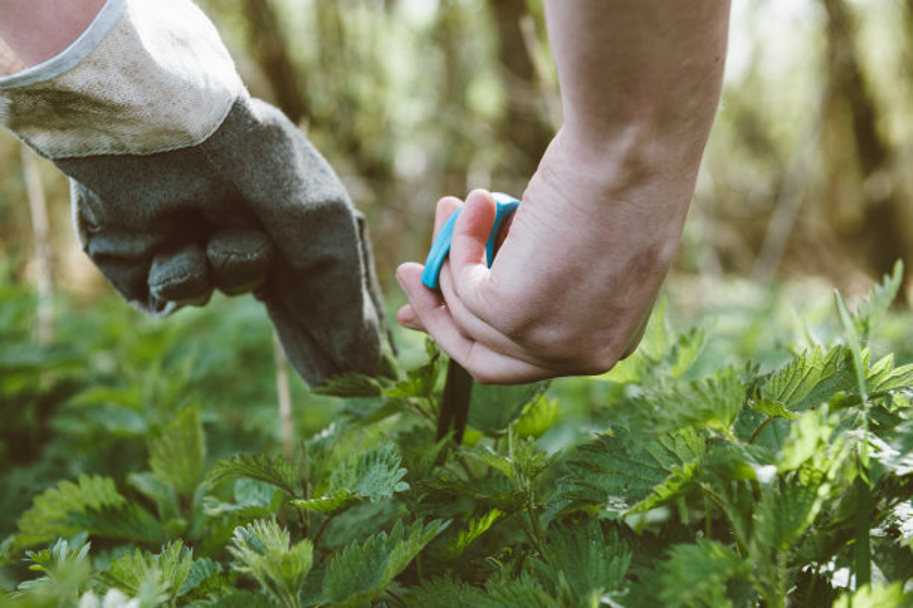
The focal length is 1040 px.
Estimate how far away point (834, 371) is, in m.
0.395
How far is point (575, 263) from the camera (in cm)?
34.6
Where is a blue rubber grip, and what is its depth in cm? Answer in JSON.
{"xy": [448, 234], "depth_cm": 41.5}
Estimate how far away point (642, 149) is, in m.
0.335
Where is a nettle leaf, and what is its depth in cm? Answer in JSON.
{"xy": [621, 470], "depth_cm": 39.3}
